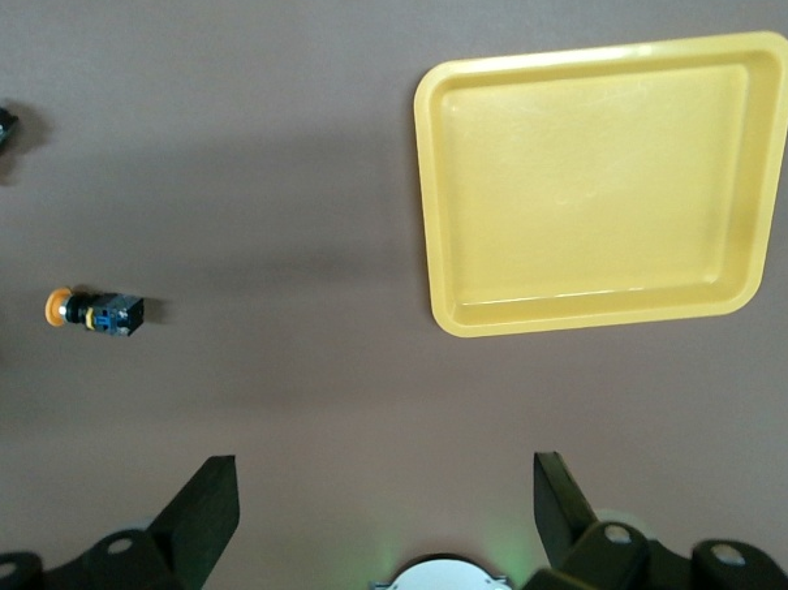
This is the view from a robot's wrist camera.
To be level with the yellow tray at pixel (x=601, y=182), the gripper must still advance 34 centimetres.
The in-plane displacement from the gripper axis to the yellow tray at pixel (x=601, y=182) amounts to 19 centimetres to the right and 12 centimetres up.
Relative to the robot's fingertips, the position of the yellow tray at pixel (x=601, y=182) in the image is higher.
